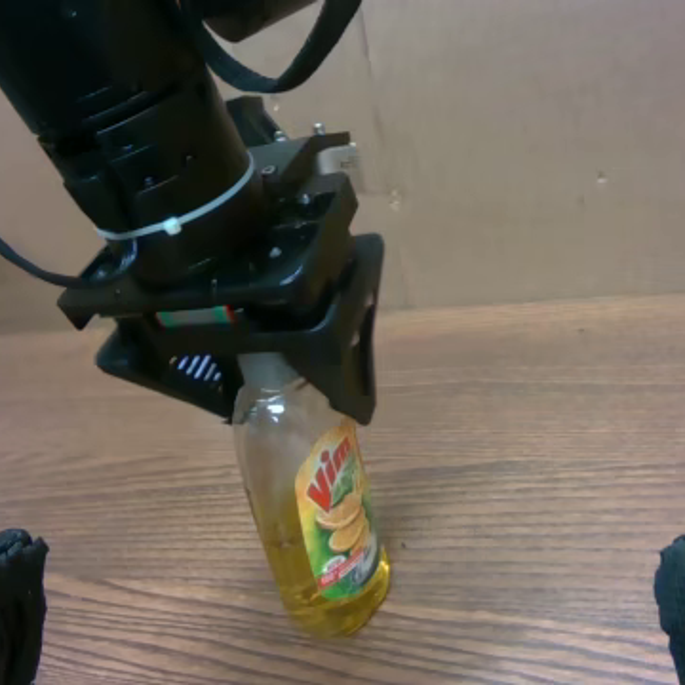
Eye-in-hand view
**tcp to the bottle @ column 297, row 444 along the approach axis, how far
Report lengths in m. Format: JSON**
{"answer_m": 0.141}

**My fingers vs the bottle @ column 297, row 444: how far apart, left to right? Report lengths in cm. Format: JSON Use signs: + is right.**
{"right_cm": -2.9}

